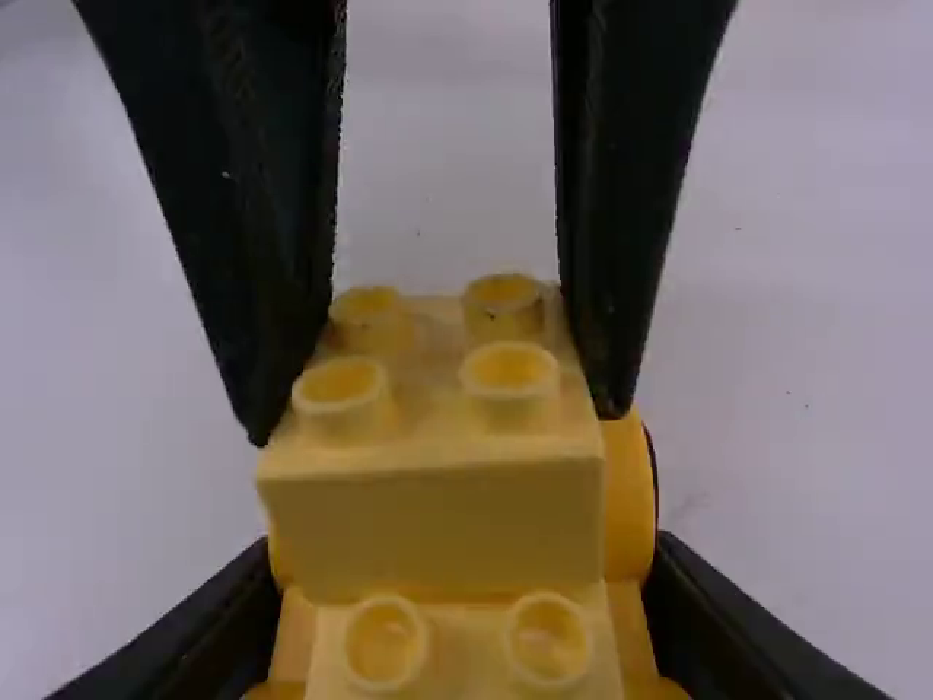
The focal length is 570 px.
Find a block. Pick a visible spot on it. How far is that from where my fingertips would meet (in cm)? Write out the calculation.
Where the fingertips would meet: at (472, 566), depth ≈ 9.5 cm
Block: at (545, 642), depth ≈ 5.9 cm
Ahead = object depth − fingertip depth = 5.9 − 9.5 = -3.6 cm
Right of the fingertips ≈ 0.7 cm
Down from the fingertips ≈ -0.5 cm
Total distance = √(ahead² + right² + down²) = √((-3.6)² + 0.7² + (-0.5)²) = 3.7 cm
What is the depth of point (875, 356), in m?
0.139
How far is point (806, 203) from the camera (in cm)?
18.1
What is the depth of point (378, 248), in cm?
16.6
